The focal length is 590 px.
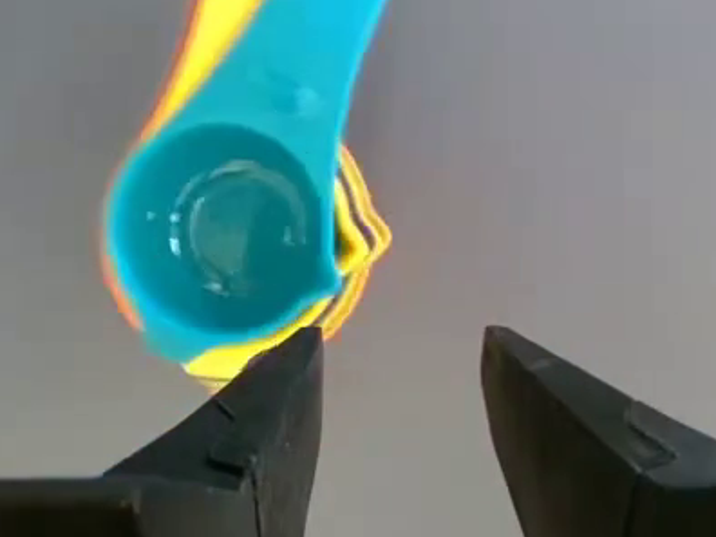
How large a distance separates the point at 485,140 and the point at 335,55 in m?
0.085

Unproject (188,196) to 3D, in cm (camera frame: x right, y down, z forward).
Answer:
(-5.4, -2.3, 19.0)

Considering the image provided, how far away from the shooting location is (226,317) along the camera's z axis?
0.186m

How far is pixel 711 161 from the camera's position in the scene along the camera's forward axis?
23.2 centimetres

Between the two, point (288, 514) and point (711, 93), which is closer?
point (288, 514)

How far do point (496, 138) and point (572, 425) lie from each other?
177 millimetres

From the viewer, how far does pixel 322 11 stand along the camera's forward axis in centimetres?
17.4

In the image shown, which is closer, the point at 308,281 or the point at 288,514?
the point at 288,514

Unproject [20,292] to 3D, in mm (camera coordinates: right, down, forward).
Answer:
(-141, 10, 247)

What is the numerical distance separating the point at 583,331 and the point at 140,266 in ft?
0.560

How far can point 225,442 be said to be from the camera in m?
0.066

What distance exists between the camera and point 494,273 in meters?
0.241

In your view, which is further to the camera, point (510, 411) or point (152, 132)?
point (152, 132)

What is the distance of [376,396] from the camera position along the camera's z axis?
0.807ft

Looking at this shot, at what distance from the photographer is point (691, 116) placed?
0.231m

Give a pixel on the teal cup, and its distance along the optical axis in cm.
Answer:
(228, 235), 19.2 cm

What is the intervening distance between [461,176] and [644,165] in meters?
0.072

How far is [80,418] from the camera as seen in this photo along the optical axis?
0.251m
